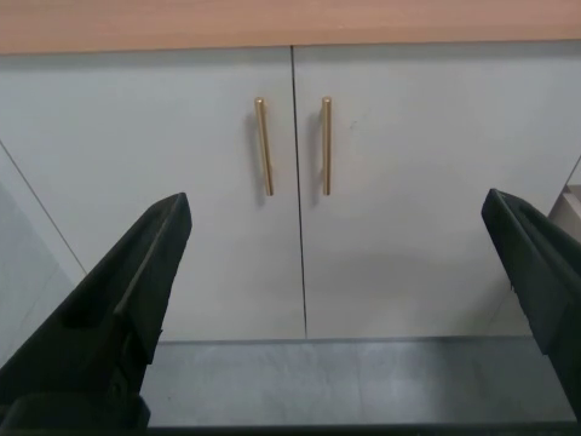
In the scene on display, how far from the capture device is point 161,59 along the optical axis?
452 mm

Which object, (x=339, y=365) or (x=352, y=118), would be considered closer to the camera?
(x=352, y=118)

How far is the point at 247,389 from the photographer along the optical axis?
0.933 m

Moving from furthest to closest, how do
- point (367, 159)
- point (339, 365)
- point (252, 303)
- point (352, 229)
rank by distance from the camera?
point (339, 365) > point (252, 303) > point (352, 229) > point (367, 159)

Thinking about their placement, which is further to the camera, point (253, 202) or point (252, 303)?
point (252, 303)

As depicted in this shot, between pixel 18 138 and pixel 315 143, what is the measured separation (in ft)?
1.256

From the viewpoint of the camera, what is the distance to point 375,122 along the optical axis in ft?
1.665

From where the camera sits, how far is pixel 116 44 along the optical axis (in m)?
0.430

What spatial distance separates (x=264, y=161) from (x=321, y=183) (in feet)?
0.357

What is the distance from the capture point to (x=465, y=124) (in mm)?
508

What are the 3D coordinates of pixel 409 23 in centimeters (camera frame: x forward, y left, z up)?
(42.5, -13.0, 21.2)

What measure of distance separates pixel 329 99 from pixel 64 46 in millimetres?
293

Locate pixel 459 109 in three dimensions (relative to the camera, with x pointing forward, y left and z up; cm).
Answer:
(49.2, -21.5, 13.8)

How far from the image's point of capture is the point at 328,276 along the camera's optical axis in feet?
2.422

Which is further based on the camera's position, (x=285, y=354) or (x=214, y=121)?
(x=285, y=354)

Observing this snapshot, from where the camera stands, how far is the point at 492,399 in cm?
88.0

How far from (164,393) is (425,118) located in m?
0.837

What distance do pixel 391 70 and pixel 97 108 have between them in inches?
14.06

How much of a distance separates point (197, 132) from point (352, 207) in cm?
25.5

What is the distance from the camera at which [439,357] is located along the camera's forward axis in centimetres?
95.5

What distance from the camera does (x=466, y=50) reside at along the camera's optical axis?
436mm

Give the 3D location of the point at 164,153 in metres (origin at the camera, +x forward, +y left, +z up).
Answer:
(0.541, 0.169, 0.087)

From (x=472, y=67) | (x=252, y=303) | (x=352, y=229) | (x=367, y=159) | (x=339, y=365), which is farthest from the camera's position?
(x=339, y=365)
